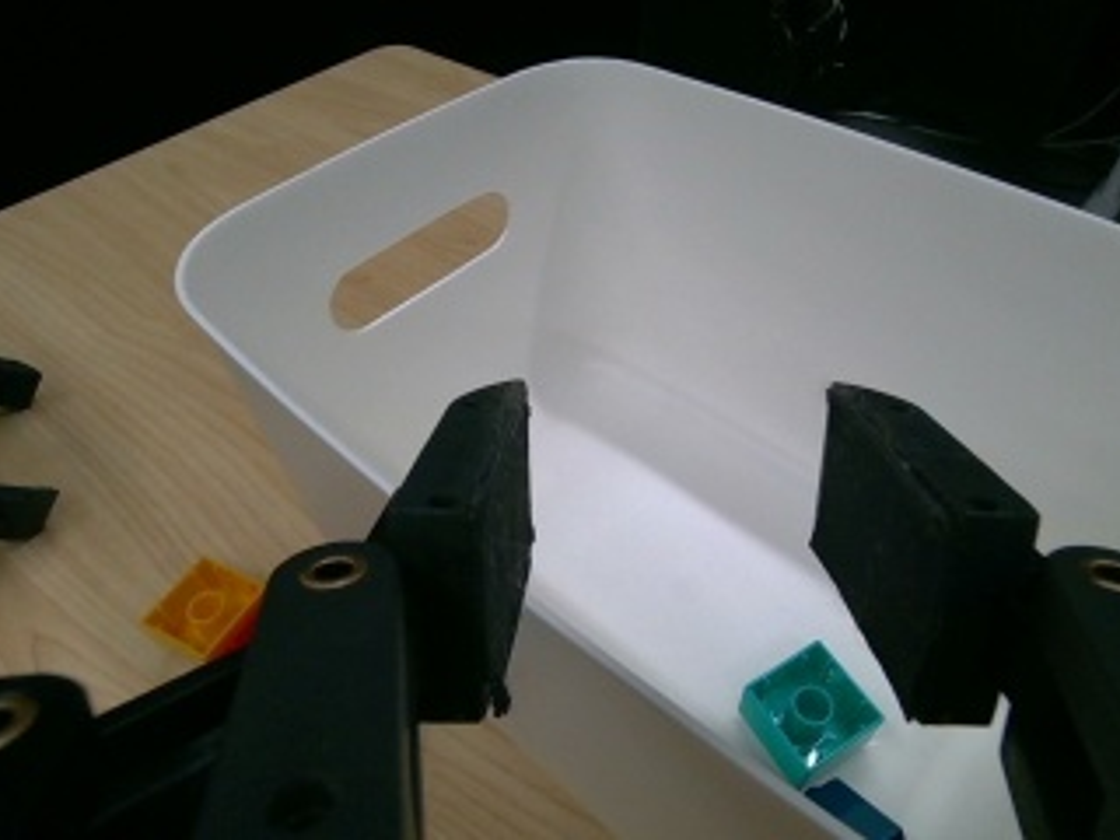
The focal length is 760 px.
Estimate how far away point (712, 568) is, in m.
0.302
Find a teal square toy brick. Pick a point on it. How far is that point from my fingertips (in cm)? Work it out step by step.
Where the fingertips would meet: pixel (674, 463), depth ≈ 11.2 cm
Teal square toy brick: pixel (813, 712), depth ≈ 24.6 cm
Ahead = object depth - fingertip depth = 24.6 - 11.2 = 13.4 cm
Right of the fingertips ≈ 5.6 cm
Down from the fingertips ≈ 8.9 cm
Distance = √(ahead² + right² + down²) = √(13.4² + 5.6² + 8.9²) = 17.0 cm
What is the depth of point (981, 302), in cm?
23.9
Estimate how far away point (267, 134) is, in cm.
55.2
